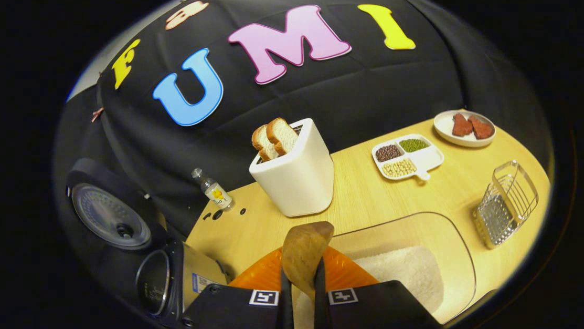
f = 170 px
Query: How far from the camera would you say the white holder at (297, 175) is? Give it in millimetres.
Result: 297 millimetres
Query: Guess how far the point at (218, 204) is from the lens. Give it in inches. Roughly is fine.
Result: 21 inches
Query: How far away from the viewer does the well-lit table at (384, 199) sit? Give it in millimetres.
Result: 295 millimetres
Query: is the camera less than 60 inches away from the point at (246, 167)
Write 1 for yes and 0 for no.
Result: 1
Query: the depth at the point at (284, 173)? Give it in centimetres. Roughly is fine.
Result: 29 centimetres
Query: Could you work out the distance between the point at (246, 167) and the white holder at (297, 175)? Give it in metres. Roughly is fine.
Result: 0.41 metres
